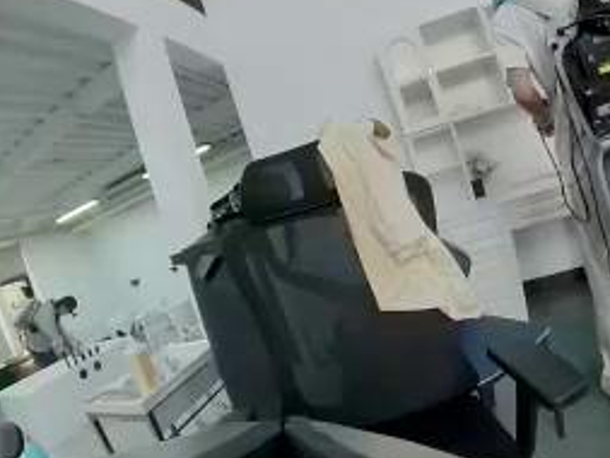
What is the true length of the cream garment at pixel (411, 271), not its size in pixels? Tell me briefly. Approximately 46.7 cm.
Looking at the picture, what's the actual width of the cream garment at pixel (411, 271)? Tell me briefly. It measures about 15.3 cm.
